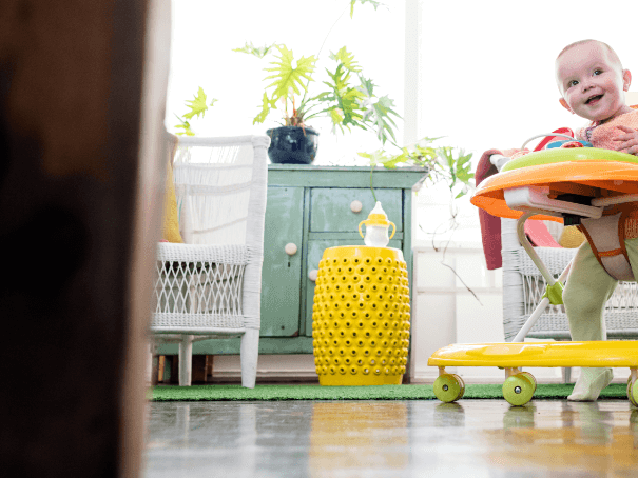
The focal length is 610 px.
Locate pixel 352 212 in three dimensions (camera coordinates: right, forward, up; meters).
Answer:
(0.14, 2.53, 0.11)

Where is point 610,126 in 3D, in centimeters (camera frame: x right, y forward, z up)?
(60, 123, 23)

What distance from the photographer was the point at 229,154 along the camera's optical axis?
2269 mm

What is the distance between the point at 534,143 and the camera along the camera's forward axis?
11.2 feet

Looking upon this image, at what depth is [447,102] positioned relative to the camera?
350cm

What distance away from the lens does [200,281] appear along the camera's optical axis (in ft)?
6.57

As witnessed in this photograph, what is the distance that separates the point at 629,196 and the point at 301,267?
1492 millimetres

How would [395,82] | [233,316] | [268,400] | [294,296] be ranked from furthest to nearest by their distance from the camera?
[395,82] → [294,296] → [233,316] → [268,400]

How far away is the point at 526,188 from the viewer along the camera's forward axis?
3.78ft

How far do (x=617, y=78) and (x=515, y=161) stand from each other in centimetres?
34

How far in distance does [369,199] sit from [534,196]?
139cm

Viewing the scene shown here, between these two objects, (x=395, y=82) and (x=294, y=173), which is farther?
(x=395, y=82)

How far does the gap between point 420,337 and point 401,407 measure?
1.91 m

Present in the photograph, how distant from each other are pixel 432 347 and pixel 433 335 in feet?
0.21

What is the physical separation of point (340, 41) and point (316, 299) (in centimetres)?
178

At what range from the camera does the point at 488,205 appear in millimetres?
1430

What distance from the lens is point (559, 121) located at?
3414mm

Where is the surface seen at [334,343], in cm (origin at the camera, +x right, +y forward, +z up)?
(6, 211, -36)

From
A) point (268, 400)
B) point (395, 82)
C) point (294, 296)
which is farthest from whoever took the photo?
point (395, 82)

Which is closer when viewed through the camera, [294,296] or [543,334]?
[543,334]

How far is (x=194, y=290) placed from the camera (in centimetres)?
197

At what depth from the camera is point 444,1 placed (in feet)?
11.6

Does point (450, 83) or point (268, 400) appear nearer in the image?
point (268, 400)
